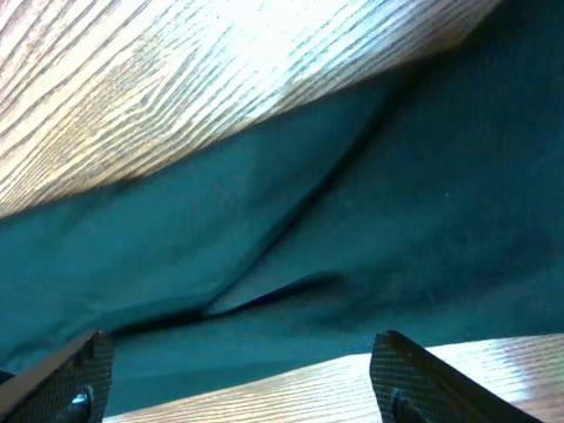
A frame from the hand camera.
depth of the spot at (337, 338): 20.3 cm
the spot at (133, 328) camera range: 26.1 cm
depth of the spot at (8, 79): 18.8 cm
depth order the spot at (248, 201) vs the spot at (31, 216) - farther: The spot at (31, 216)
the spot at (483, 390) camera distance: 6.7 cm
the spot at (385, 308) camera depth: 19.3 cm
